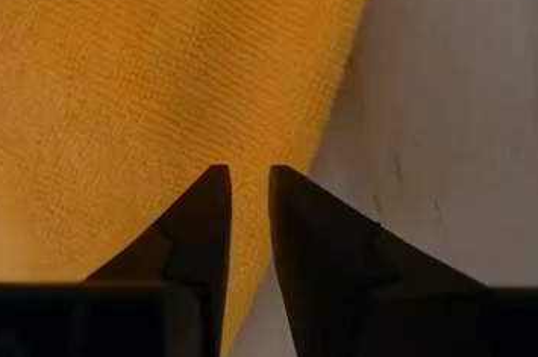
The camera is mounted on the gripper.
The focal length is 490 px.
### Gripper vs the cloth at (62,0) in the camera picture: move up or move down to point straight at it?
up

### How far is the cloth at (62,0) in front of your fingers, counting only the direction they point, in centimetres?
5.1

### Relative to the hand, does the cloth at (62,0) fall on the left or right?
left

